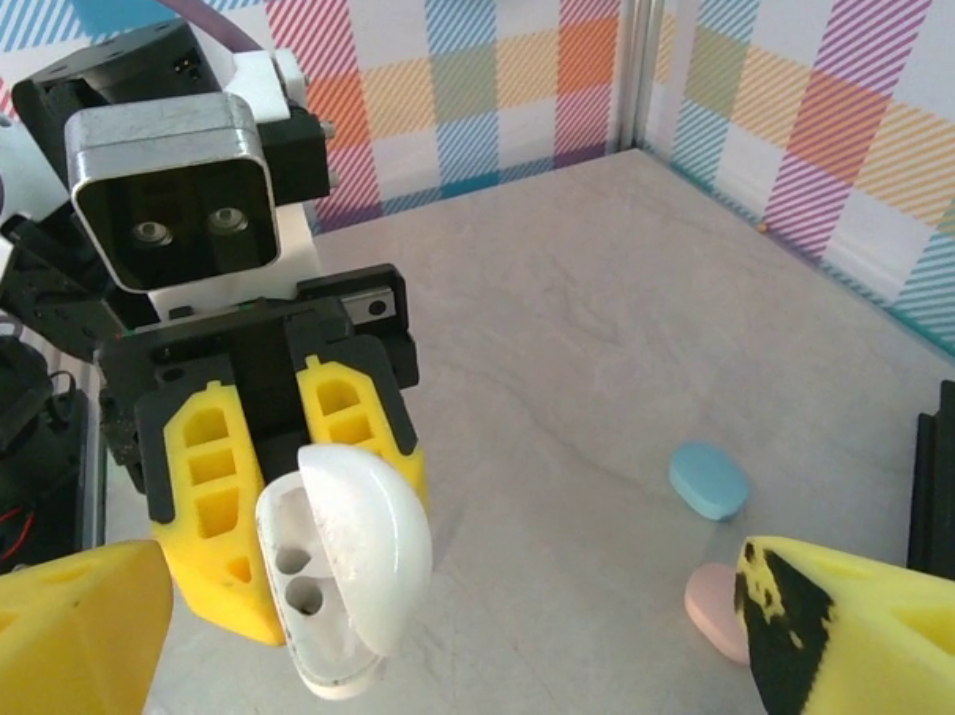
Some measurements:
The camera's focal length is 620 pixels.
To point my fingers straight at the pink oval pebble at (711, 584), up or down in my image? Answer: down
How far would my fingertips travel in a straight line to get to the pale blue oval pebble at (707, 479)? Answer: 40.3 centimetres
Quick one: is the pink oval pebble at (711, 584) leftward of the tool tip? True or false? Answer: false
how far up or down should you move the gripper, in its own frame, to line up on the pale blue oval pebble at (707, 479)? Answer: down by 21.3 centimetres
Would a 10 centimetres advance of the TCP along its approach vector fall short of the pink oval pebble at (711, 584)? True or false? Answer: true
